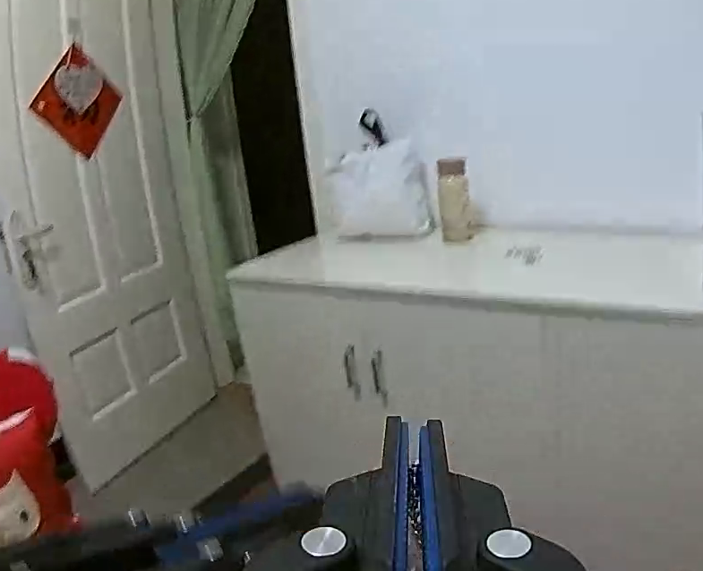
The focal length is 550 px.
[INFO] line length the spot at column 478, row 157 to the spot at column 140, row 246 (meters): 1.35
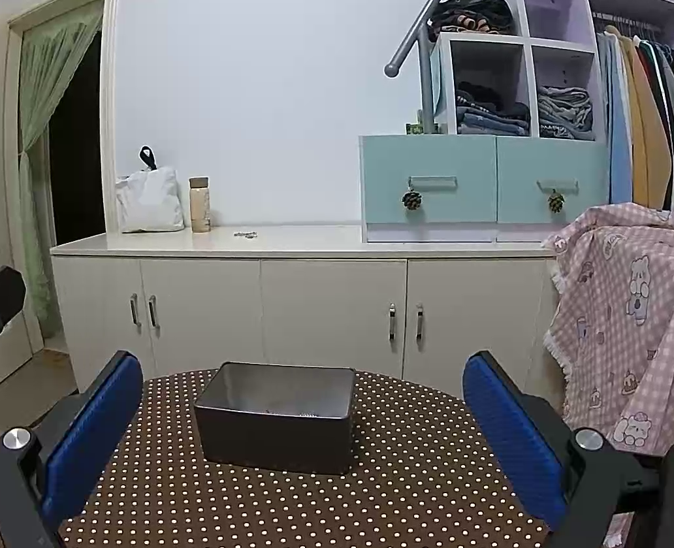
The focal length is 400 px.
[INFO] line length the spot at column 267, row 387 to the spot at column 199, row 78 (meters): 1.37
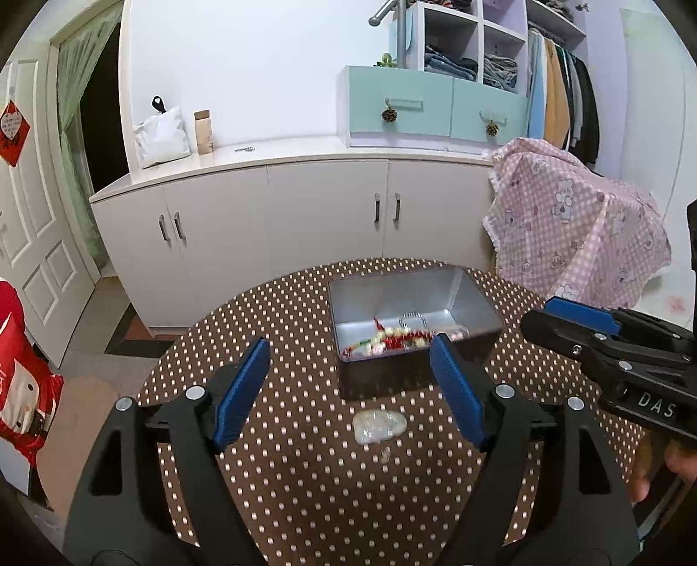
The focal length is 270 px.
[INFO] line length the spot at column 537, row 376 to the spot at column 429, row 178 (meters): 0.74
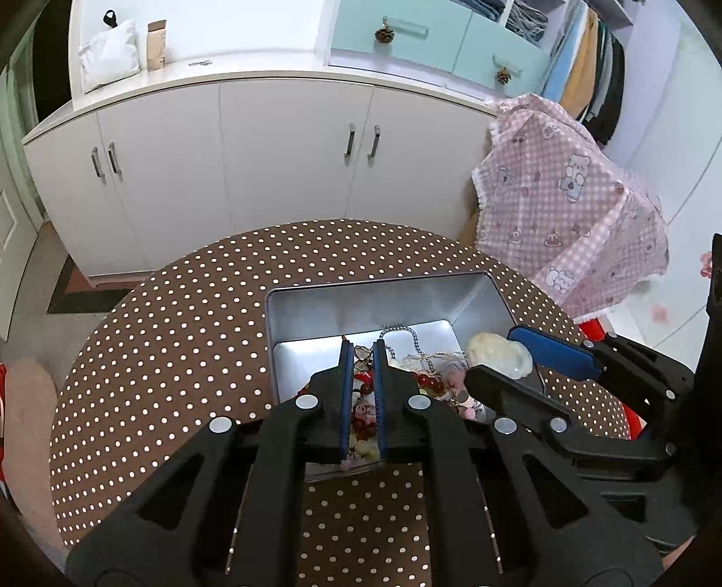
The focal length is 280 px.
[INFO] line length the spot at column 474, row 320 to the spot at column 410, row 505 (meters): 0.14
